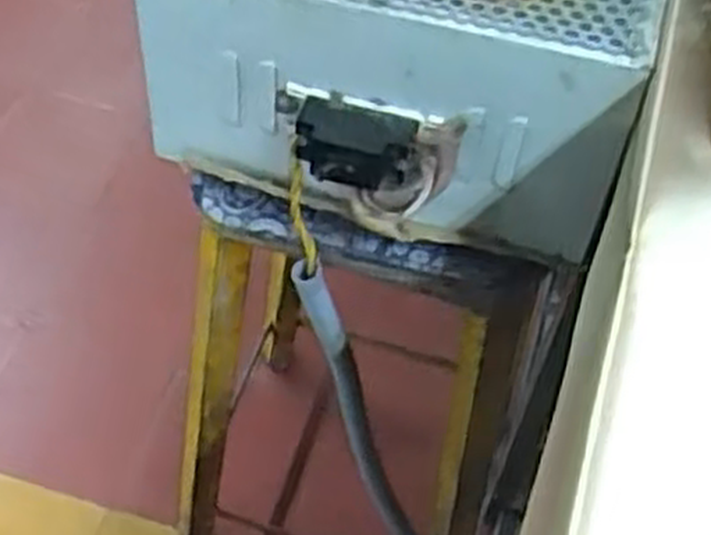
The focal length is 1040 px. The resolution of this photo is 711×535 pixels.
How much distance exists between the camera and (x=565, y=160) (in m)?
0.624

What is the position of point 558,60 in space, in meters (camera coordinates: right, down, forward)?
(0.108, -0.111, 0.575)

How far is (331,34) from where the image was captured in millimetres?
592

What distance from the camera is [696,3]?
1.947 feet

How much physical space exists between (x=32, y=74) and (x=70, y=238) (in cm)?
31.2

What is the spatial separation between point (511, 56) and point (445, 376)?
0.662 metres

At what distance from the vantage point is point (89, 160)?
1496mm

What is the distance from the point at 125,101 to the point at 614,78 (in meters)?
1.098

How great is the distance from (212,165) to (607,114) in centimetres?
25.5

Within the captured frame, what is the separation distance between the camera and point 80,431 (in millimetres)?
1247

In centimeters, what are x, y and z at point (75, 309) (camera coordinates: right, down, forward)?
(-36.6, 5.5, 134.0)

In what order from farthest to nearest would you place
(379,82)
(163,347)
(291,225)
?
(163,347) → (291,225) → (379,82)

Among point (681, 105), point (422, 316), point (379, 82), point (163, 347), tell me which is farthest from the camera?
point (163, 347)

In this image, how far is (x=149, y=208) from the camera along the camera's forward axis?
147.8 centimetres

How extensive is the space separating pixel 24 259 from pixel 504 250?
0.873 m

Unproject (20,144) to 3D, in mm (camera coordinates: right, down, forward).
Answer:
(-489, -179, 1497)

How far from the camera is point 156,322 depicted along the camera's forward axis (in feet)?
4.464

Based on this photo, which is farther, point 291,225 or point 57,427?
point 57,427

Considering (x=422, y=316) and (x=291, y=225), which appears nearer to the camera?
(x=291, y=225)

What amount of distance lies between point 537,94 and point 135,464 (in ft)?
2.684

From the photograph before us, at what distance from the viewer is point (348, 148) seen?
61.6 cm

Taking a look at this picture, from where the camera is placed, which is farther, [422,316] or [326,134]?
[422,316]

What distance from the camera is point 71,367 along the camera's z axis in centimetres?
128.6
